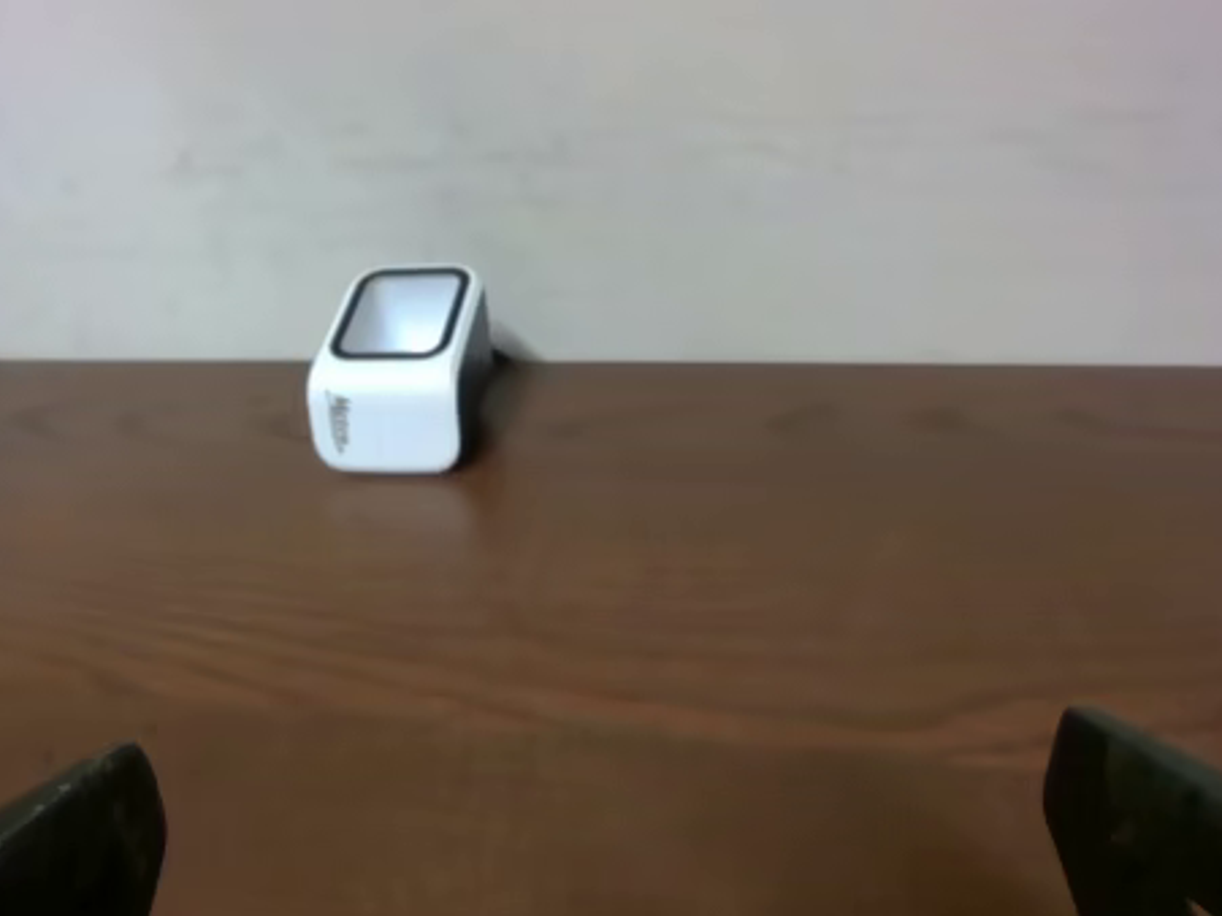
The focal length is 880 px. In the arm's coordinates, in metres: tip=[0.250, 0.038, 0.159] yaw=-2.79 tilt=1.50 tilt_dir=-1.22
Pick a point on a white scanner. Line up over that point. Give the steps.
White scanner: at (396, 367)
Where the gripper would land: below the image
Error right in the image ≈ -0.111 m
Error up in the image ≈ 0.391 m
Image right, in the arm's axes = (cos(yaw), sin(yaw)) = (cos(-2.79), sin(-2.79)) = (-0.939, -0.344)
Image up, in the arm's axes = (-sin(yaw), cos(yaw)) = (0.344, -0.939)
Move = error right · image right + error up · image up = -0.111 · (-0.939, -0.344) + 0.391 · (0.344, -0.939) = (0.239, -0.329) m
Goal = tip + move = (0.250, 0.038) + (0.239, -0.329) = (0.489, -0.291) m
Distance to move = √(0.239² + (-0.329)²) = 0.407 m
Lined up to begin with (within 0.02 m)? 0.407 ≥ 0.02, so no
